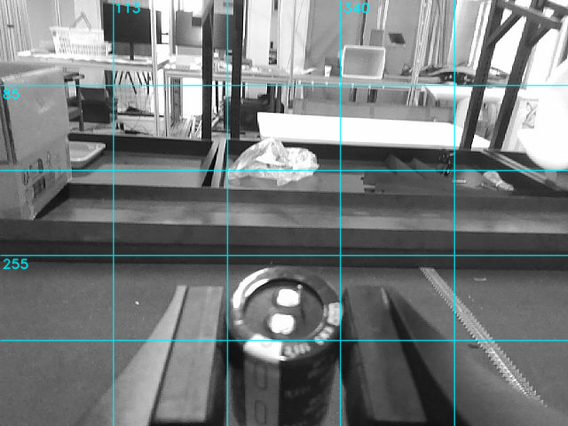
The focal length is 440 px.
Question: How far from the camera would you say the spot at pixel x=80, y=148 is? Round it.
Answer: ~155cm

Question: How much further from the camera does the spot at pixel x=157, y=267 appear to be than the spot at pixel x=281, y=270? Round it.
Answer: ~64cm

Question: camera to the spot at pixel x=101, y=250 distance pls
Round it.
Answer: ~75cm

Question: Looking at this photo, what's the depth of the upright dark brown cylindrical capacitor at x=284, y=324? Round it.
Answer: ~10cm

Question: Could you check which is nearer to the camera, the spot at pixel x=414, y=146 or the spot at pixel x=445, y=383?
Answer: the spot at pixel x=445, y=383

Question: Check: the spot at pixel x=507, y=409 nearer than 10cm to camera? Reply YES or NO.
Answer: YES

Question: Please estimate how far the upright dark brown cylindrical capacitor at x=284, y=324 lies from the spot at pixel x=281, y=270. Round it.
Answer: ~2cm

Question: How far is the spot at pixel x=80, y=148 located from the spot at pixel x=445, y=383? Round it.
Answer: ~166cm

